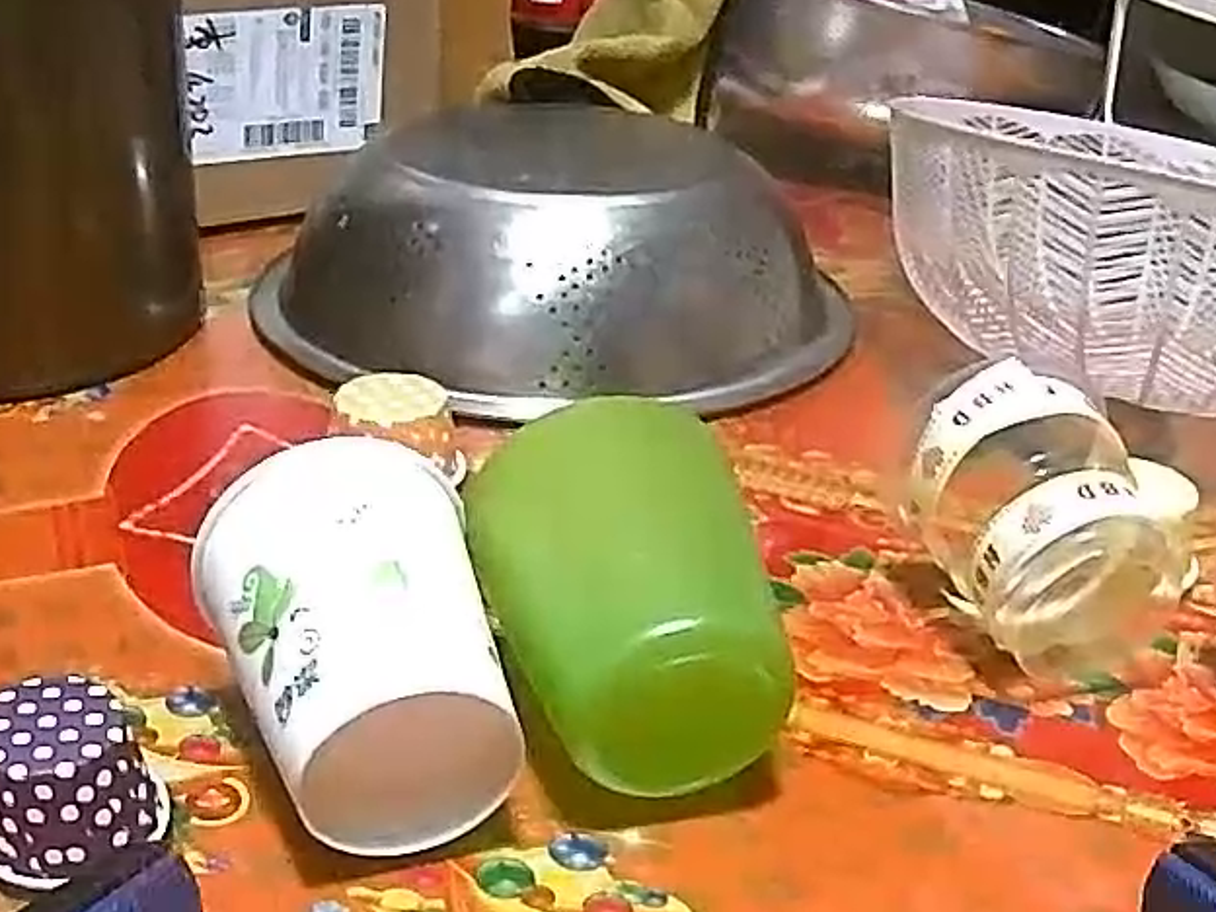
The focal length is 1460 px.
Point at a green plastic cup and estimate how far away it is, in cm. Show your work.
Pixel: (632, 595)
Opposite edges: (571, 405), (693, 798)
Size in the image = √((693 - 571)² + (798 - 405)²) = 412 px
Actual size ≈ 10.3 cm
Distance from the camera = focal length · actual size / size in the image = 1460 · 10.3 / 412 = 36.5 cm
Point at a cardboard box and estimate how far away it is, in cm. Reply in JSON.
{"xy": [310, 20], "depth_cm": 66.2}
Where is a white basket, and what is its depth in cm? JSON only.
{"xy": [1168, 254], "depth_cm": 46.8}
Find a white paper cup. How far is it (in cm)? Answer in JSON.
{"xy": [359, 644], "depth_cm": 30.6}
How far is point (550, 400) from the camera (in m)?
0.534
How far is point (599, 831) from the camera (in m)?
0.346
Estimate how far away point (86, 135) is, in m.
0.505
